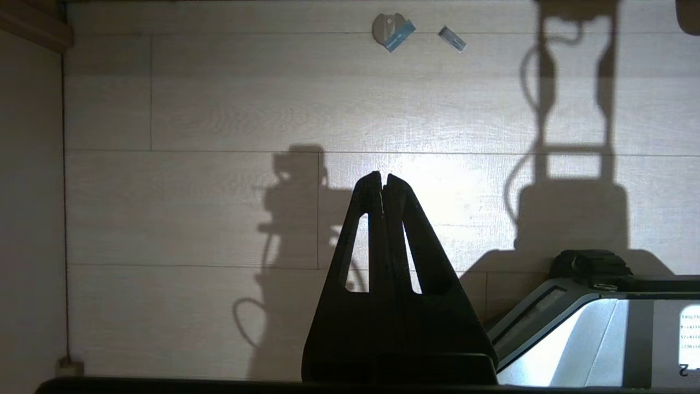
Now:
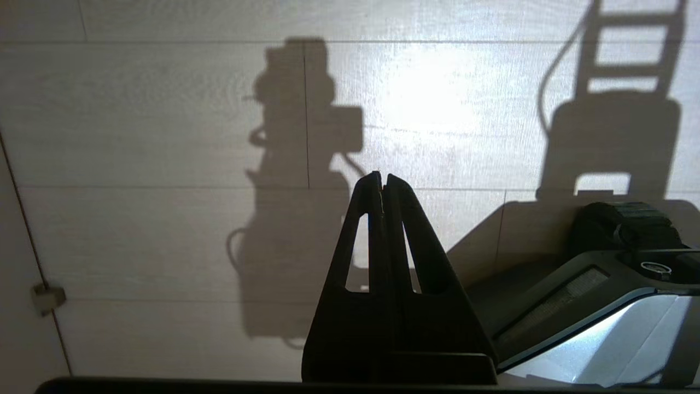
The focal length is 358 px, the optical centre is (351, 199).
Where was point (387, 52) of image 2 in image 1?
[383, 160]
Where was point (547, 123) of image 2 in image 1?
[514, 214]
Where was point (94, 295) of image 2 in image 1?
[111, 369]
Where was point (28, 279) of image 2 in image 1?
[55, 352]
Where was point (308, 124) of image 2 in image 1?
[319, 215]
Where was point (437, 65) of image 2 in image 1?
[422, 170]
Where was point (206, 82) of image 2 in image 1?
[239, 181]
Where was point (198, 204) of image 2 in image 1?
[220, 282]
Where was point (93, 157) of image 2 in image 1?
[136, 239]
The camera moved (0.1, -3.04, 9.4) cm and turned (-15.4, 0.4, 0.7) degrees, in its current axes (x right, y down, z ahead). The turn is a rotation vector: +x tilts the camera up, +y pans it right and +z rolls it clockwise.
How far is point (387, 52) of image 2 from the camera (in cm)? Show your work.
Match in image 1: (383, 160)
Lens distortion: small
With the camera's turn undone = (383, 160) rotated by (15.4, -0.4, -0.7) degrees = (381, 57)
Disparity in x = 381 - 387 = -6 px, too small to triangulate
Estimated depth ≈ 46.9 cm
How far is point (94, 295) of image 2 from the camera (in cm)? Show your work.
Match in image 1: (111, 369)
Lens distortion: small
With the camera's turn undone = (111, 369) rotated by (15.4, -0.4, -0.7) degrees = (129, 265)
Disparity in x = 129 - 94 = 35 px
Pixels from centre = 129 - 351 = -222 px
Depth = (focal length · move right - pixels from centre · move ahead) / disparity = (358 · 0.1 - (-222) · 9.4) / 35 = (35.8 - (-2086.8)) / 35 = 2122.6 / 35 = 60.6 cm
